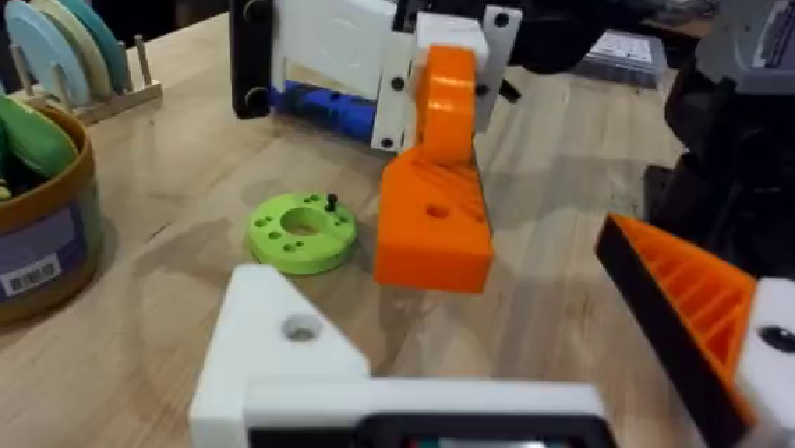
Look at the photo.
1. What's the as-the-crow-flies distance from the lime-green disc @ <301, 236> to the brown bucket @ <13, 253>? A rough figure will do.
19 cm
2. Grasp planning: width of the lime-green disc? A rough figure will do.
9 cm
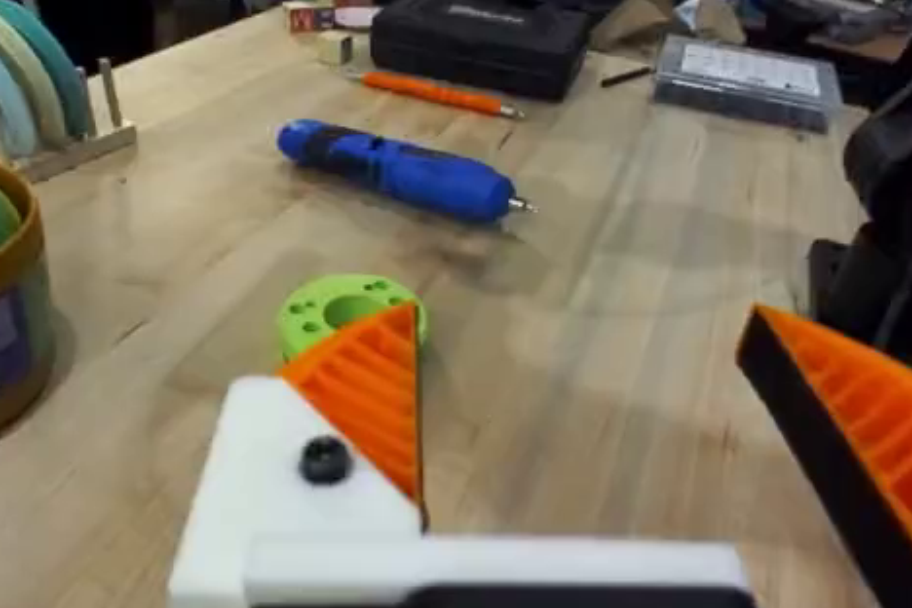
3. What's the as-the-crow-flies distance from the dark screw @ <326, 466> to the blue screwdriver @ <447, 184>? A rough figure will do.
42 cm
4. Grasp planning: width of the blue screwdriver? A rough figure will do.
4 cm
